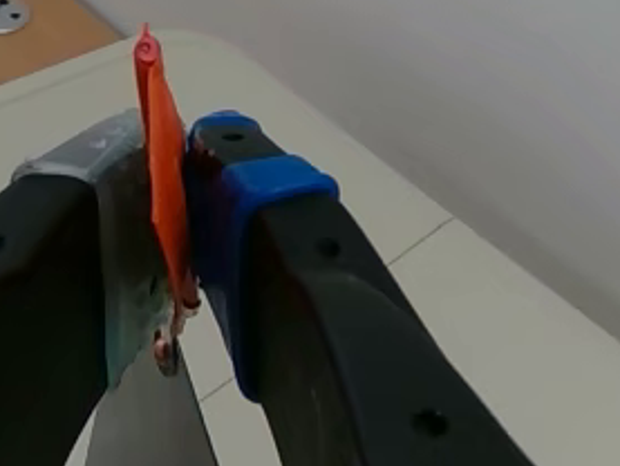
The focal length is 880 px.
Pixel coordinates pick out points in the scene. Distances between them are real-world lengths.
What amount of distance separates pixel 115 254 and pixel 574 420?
1.471 feet

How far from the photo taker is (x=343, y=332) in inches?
3.07

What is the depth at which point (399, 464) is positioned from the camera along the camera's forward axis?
0.065 m

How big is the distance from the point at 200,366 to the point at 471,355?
6.28 inches

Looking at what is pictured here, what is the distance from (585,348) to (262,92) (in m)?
0.284

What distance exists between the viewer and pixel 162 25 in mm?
959

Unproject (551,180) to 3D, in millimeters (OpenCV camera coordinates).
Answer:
(193, -43, 711)

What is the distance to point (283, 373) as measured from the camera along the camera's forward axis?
0.094m

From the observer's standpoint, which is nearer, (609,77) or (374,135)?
(609,77)

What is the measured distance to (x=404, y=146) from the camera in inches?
31.57

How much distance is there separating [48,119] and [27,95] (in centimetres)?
2.9

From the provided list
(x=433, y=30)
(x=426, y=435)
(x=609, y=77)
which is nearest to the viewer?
(x=426, y=435)

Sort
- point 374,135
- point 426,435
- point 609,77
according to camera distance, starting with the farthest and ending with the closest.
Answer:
1. point 374,135
2. point 609,77
3. point 426,435

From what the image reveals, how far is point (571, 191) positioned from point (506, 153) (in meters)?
0.061

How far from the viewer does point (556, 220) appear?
0.728 m

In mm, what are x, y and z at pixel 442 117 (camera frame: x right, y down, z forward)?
(113, -100, 755)

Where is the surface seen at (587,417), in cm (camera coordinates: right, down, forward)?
(15.5, 10.2, 51.4)

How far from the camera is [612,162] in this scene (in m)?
0.666

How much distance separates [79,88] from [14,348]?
0.548 meters

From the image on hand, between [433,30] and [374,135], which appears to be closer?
[433,30]

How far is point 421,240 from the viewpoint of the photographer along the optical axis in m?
0.581

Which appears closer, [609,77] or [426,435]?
[426,435]

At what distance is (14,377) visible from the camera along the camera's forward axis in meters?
0.087
